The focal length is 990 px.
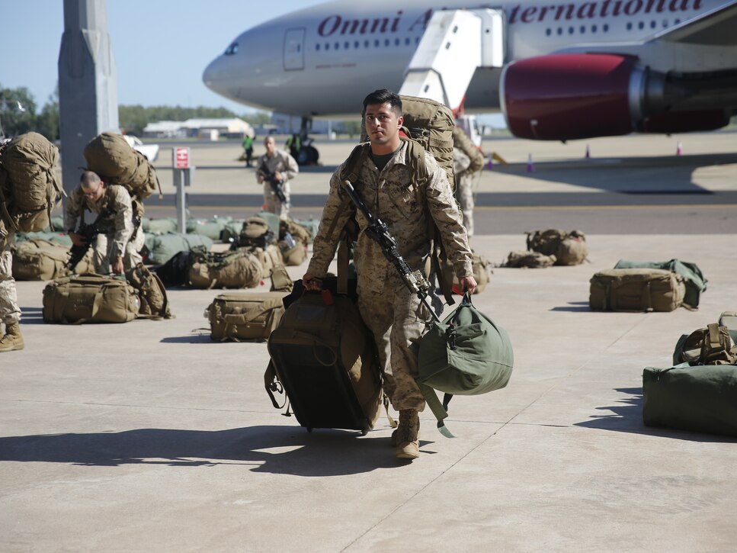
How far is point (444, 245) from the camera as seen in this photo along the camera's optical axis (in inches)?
219

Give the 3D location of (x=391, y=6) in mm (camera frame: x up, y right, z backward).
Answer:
(9505, 806, -34779)

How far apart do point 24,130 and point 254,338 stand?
114 inches

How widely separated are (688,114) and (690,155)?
1308 centimetres

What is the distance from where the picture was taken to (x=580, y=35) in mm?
31570

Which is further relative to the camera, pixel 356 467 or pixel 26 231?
pixel 26 231

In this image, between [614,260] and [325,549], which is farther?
[614,260]

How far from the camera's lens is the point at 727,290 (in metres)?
11.5

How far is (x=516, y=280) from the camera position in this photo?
13.0 m

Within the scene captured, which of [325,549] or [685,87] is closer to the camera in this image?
[325,549]

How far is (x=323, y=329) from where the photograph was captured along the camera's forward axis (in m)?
5.51

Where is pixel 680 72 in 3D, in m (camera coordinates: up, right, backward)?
(5.88, 9.00, -28.39)

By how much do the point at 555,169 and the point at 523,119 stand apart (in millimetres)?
8452

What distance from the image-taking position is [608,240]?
1713cm

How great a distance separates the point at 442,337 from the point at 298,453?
1.15m

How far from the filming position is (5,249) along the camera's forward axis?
333 inches

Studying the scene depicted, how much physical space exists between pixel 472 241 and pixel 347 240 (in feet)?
39.1

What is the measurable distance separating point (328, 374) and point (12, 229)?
4.05 meters

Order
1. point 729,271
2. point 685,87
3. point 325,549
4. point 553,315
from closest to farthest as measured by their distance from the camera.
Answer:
1. point 325,549
2. point 553,315
3. point 729,271
4. point 685,87

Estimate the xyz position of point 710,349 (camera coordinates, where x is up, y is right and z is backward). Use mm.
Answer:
(-466, 2179, -6278)

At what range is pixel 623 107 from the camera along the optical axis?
27959mm

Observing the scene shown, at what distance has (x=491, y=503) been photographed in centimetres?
468

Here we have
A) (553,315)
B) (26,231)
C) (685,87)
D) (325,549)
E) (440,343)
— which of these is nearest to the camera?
(325,549)
